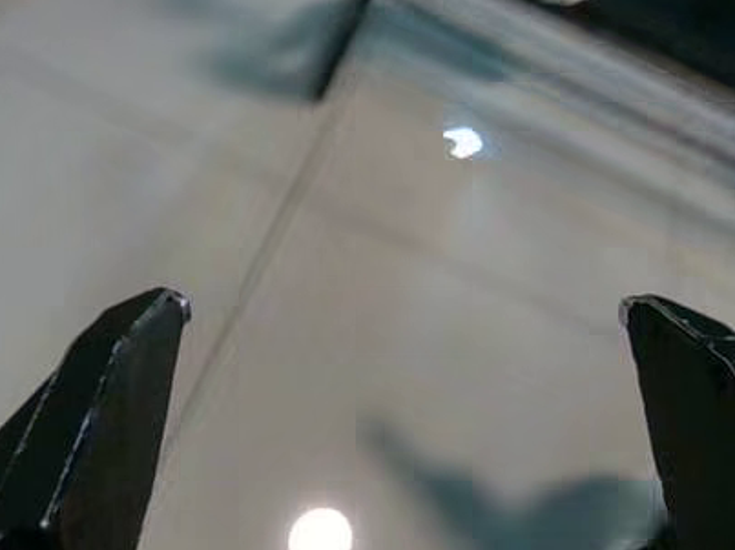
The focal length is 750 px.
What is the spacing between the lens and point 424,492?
774 mm

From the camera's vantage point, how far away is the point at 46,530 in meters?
0.068

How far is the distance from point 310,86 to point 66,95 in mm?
320

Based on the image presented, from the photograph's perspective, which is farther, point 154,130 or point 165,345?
point 154,130

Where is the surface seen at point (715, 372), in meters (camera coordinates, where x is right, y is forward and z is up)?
(0.042, 0.090, -0.012)

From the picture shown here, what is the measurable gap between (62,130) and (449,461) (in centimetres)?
58.5

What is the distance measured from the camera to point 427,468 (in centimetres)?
78.3

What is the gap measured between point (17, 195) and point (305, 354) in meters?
0.362

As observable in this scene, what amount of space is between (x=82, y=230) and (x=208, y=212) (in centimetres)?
14.0

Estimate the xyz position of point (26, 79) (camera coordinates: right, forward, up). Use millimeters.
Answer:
(-426, 898, 245)

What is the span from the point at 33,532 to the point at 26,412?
0.64 inches

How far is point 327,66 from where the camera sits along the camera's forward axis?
3.241ft

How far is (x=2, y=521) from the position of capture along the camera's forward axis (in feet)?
0.224

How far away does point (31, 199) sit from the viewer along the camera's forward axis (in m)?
0.805

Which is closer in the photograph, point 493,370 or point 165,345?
point 165,345

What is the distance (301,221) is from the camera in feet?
2.902

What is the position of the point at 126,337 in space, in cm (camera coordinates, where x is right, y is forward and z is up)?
(-3.0, 9.1, -0.8)

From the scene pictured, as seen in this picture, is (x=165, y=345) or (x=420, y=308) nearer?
(x=165, y=345)

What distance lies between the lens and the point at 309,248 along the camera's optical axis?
865 mm

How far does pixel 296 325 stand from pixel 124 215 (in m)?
0.229

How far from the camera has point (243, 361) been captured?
77.6 cm
